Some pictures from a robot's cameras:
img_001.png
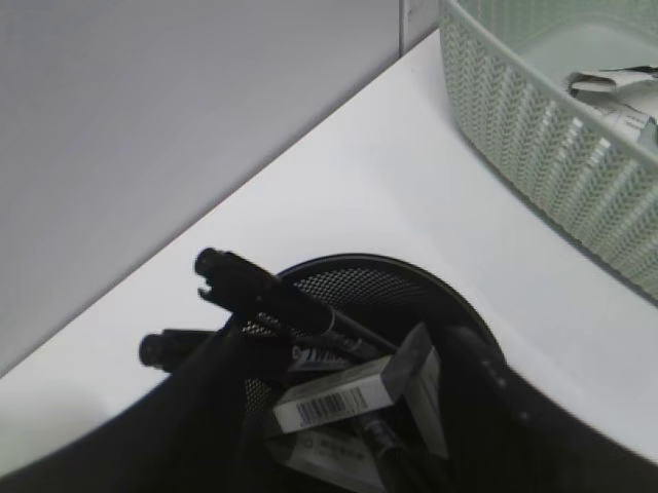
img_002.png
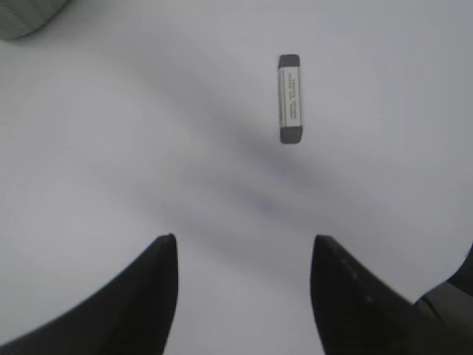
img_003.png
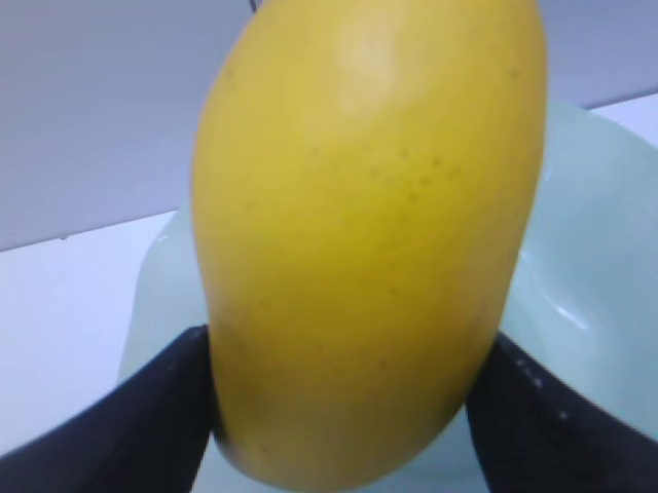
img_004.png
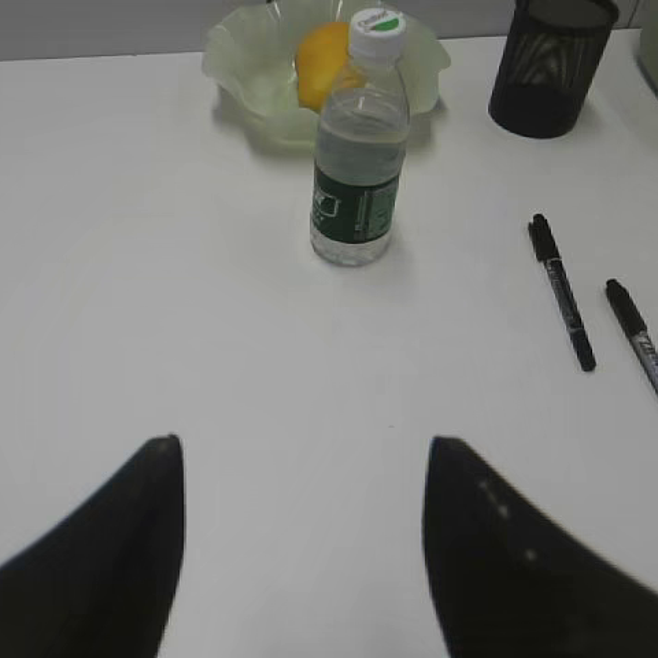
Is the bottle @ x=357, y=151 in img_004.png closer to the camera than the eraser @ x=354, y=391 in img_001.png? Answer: No.
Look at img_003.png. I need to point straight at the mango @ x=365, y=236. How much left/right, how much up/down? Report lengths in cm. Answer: Right by 0.3 cm, up by 5.0 cm.
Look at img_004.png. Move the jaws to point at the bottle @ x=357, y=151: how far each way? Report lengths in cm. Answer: Right by 3.8 cm, up by 1.5 cm.
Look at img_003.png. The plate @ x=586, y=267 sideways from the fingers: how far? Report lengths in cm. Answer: Right by 10.1 cm.
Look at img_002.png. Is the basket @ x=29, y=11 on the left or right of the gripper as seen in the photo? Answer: Left.
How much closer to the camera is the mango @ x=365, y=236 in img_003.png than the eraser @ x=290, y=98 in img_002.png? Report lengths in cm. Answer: 20.2 cm.
